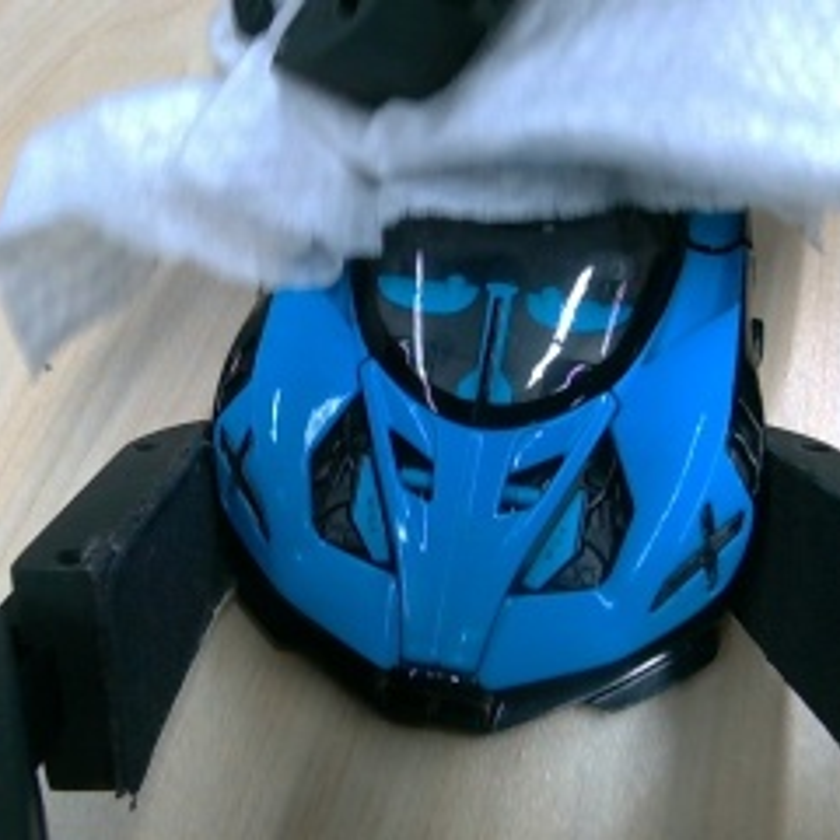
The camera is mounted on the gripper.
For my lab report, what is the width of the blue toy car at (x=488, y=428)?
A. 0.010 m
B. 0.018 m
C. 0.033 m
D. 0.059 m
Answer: D.
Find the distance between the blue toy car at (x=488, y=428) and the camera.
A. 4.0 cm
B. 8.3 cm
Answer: B.
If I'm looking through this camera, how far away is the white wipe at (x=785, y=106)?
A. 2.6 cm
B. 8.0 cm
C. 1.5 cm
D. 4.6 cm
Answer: B.
